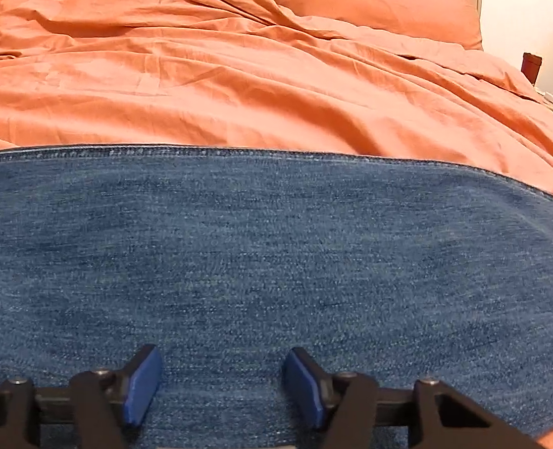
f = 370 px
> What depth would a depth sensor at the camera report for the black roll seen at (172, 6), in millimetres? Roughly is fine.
Black roll not found.
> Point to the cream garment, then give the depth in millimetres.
Not in view.
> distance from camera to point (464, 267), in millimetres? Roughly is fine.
Approximately 195 mm.
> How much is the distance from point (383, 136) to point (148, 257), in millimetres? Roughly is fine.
Approximately 213 mm.
